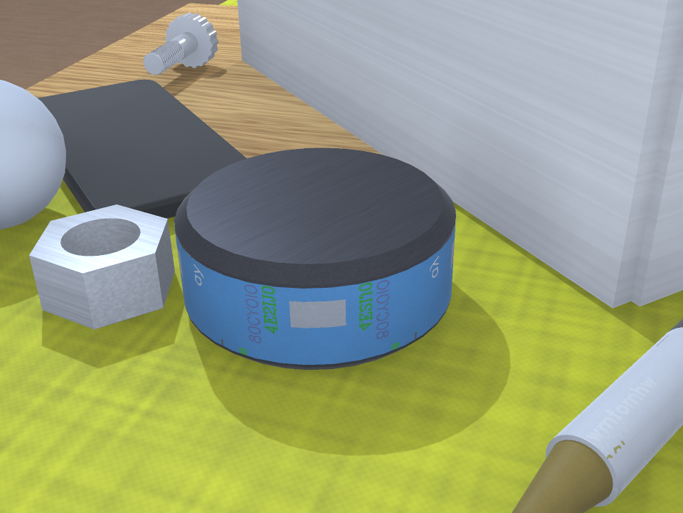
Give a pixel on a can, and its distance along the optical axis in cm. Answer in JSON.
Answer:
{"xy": [316, 256], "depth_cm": 22.1}

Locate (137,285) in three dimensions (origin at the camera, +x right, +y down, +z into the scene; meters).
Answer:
(-0.063, 0.009, 0.255)

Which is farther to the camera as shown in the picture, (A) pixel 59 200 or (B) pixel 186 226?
(A) pixel 59 200

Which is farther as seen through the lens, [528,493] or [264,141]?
[264,141]

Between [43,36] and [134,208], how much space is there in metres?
2.82

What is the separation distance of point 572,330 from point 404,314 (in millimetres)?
56

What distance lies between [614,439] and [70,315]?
0.16m

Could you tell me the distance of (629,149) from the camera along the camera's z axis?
0.23 m

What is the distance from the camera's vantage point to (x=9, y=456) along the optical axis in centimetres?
20.8

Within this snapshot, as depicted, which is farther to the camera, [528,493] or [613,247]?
[613,247]

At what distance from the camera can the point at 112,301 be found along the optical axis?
253mm

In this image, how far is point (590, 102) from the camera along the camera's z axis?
0.792 ft

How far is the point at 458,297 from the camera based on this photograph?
0.27 meters

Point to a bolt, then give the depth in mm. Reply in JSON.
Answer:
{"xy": [183, 44], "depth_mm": 446}

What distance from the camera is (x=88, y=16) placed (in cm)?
307.3

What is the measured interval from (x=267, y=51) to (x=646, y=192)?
25.7cm

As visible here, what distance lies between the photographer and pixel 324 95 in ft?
1.30

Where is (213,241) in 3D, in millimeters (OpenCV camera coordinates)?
(-35, -4, 229)

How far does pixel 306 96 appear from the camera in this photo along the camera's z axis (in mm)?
413
